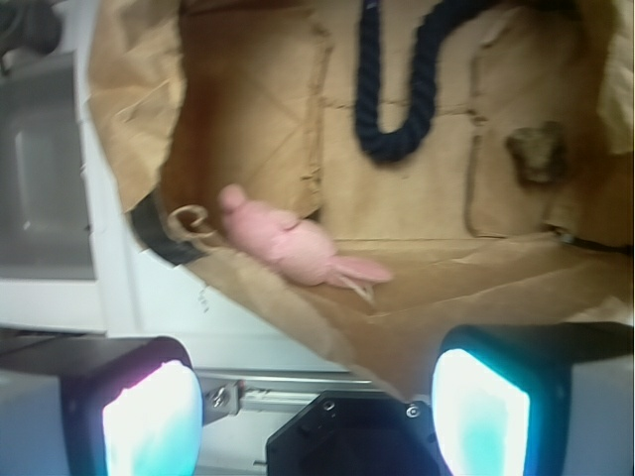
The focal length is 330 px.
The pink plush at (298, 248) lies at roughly 17.9 centimetres from the camera.
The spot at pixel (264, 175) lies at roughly 22.2 centimetres from the camera.
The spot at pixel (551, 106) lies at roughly 19.9 centimetres from the camera.
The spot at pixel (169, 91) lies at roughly 12.5 centimetres from the camera.
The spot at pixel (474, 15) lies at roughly 19.6 centimetres from the camera.
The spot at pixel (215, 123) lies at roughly 22.1 centimetres from the camera.
